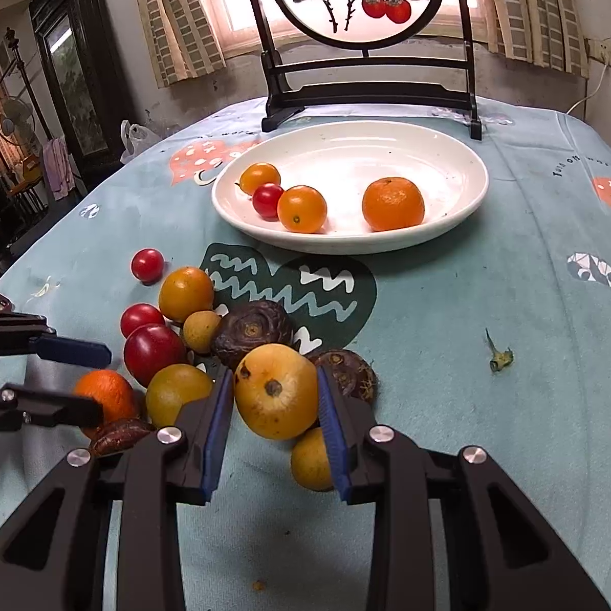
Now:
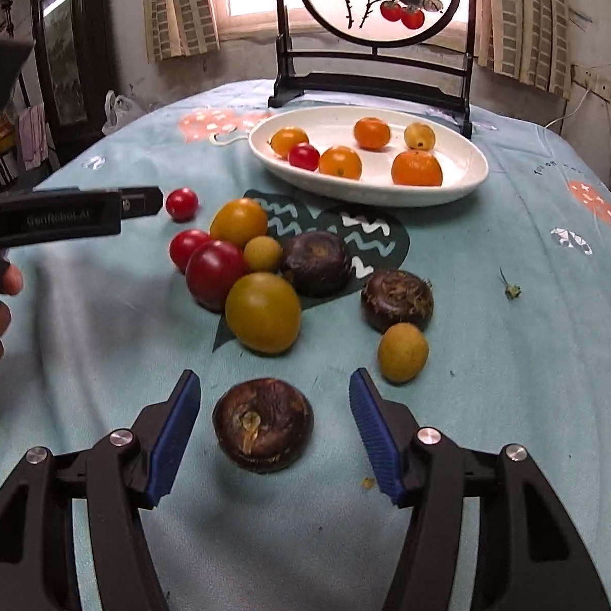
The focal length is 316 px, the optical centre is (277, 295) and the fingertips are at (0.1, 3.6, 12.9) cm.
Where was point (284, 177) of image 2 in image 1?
[242, 230]
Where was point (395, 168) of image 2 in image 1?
[365, 205]
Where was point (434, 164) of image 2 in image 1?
[412, 195]
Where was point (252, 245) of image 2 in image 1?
[188, 322]
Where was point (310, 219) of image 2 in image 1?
[268, 276]
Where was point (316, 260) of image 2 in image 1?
[245, 342]
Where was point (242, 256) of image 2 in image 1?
[180, 335]
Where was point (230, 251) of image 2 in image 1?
[161, 335]
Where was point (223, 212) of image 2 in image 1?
[167, 283]
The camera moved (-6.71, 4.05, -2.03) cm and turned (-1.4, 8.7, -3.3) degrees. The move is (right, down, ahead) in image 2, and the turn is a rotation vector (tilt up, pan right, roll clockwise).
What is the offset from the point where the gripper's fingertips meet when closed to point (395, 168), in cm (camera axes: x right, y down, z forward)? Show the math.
Match in image 1: (365, 205)
Lens distortion: too large to triangulate
Depth ≈ 23.9 cm
Right of the camera ≈ 10.1 cm
Down from the camera ≈ -10.9 cm
Offset = (right, down, depth) - fingertips = (10.1, -10.9, 23.9) - (0.1, 3.6, 12.9) = (10.0, -14.5, 11.0) cm
Is that point where the fingertips would close? no
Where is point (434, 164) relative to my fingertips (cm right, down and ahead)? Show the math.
Match in image 1: (412, 195)
Lens distortion: too large to triangulate
Depth ≈ 22.3 cm
Right of the camera ≈ 13.2 cm
Down from the camera ≈ -11.0 cm
Offset = (right, down, depth) - fingertips = (13.2, -11.0, 22.3) - (0.1, 3.6, 12.9) = (13.1, -14.6, 9.4) cm
Is that point where the fingertips would close? no
